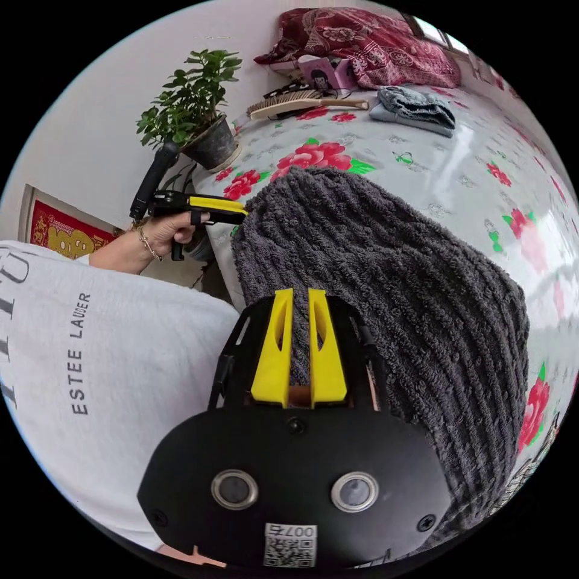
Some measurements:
which nearer the point at (x=370, y=159) vs the point at (x=347, y=216):
The point at (x=347, y=216).
which nearer the point at (x=291, y=199) vs the point at (x=366, y=221):
The point at (x=366, y=221).
which nearer the point at (x=397, y=182) vs the point at (x=420, y=312):
The point at (x=420, y=312).
sensor-to-point at (x=408, y=162) distance:
26.2 cm.
